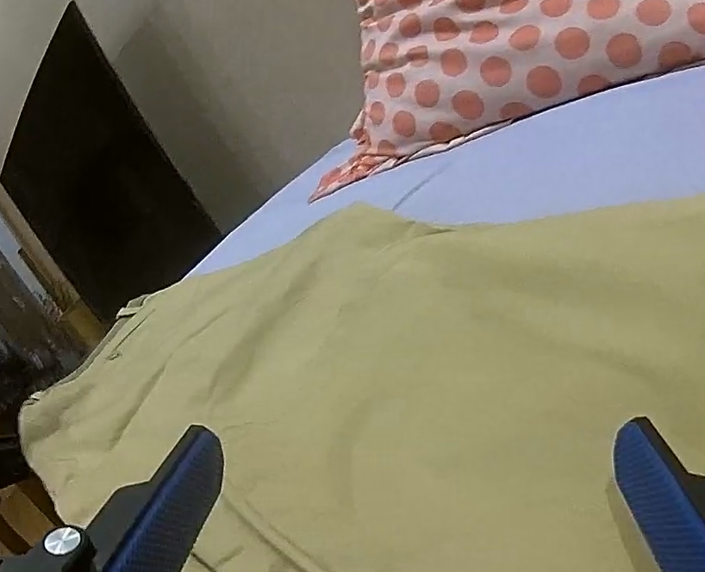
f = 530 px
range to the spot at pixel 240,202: 113.3 centimeters
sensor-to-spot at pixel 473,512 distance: 14.0 centimeters
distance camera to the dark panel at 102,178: 109.1 centimeters
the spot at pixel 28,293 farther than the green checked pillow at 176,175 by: not in frame
